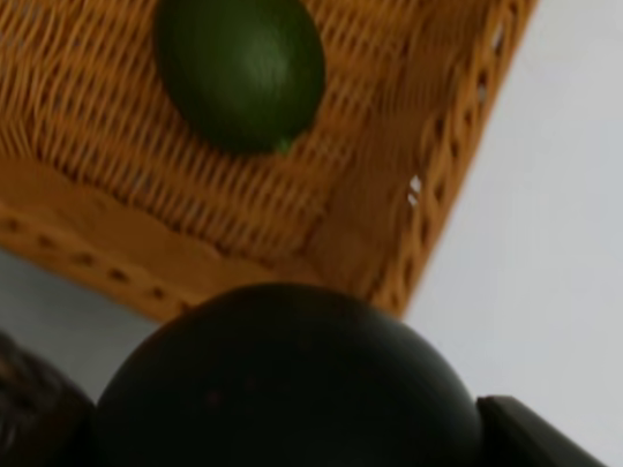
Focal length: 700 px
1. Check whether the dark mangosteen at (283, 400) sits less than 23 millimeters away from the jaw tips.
No
